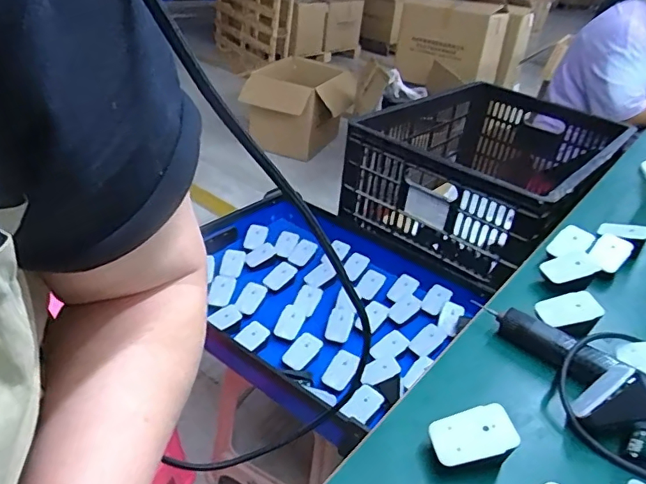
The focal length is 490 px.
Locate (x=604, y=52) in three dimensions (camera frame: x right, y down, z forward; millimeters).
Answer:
(784, -530, 1340)

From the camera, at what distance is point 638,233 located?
70.2 cm

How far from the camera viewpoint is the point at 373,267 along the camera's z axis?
1099mm

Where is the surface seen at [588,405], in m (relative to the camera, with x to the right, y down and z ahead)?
(0.244, 0.151, 0.444)

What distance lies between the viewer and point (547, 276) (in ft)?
2.154

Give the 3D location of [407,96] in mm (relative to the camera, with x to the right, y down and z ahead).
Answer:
(382, -659, 2216)

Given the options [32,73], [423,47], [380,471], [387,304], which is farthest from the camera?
[423,47]

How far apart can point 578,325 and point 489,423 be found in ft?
0.686

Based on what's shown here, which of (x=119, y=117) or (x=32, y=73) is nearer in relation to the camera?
(x=32, y=73)

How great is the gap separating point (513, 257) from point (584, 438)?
19.68 inches

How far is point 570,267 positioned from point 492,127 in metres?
0.942

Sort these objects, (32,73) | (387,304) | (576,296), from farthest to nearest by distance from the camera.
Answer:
(387,304), (576,296), (32,73)

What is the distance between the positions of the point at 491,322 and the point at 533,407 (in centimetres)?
10.8

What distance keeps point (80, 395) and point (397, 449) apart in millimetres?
283

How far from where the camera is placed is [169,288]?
0.921 feet

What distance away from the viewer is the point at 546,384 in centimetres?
51.6

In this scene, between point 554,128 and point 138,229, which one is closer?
point 138,229

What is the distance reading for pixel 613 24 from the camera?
1.311 m

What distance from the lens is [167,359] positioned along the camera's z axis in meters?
0.268

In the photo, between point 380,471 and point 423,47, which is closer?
point 380,471

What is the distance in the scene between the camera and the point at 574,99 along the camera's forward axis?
1477mm

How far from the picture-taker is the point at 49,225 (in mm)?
181

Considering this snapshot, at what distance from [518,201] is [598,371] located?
422mm
